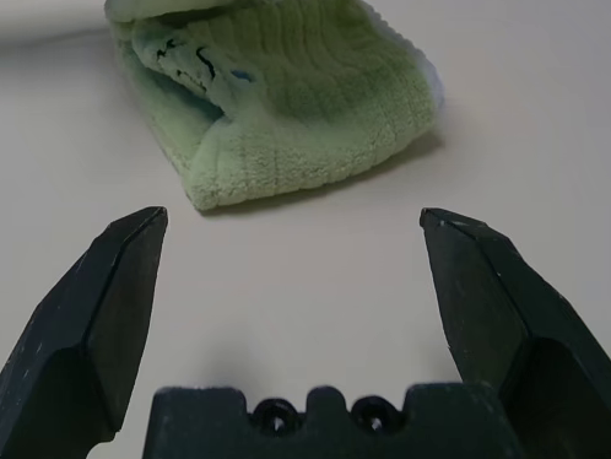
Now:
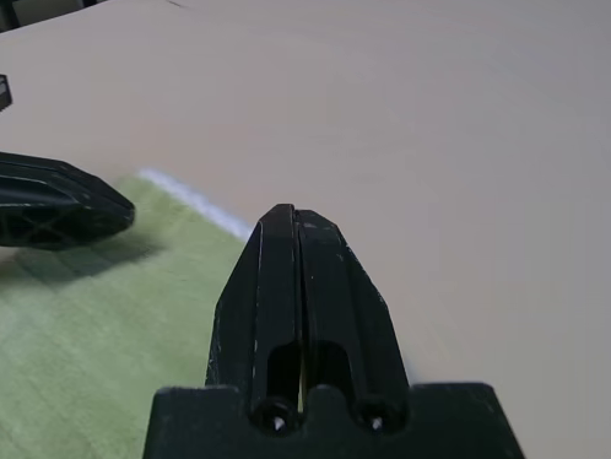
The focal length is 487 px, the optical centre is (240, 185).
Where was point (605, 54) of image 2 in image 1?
out of view
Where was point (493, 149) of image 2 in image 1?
[584, 47]
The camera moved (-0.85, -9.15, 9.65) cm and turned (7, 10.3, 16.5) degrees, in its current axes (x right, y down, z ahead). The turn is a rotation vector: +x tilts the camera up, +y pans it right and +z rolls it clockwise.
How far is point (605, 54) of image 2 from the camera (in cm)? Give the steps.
In image 1: out of view, so can't triangulate
Depth ≈ 41.7 cm
